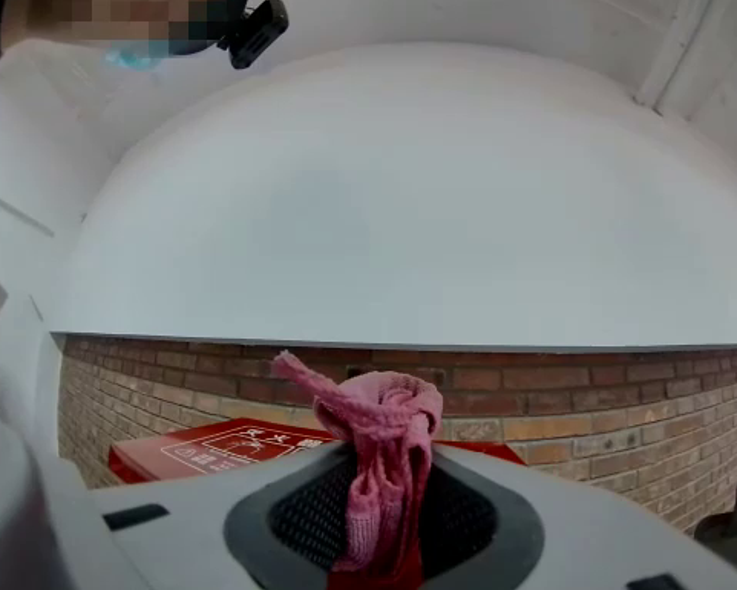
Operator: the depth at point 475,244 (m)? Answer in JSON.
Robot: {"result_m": 0.393}
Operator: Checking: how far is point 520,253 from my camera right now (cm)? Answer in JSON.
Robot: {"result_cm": 36.9}
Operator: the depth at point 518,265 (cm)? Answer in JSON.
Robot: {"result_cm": 36.2}
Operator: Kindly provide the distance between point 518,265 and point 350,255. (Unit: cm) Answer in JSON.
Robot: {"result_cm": 30.9}
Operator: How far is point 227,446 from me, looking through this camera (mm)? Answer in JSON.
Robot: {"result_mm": 179}
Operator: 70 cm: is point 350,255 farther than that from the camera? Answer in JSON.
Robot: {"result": false}
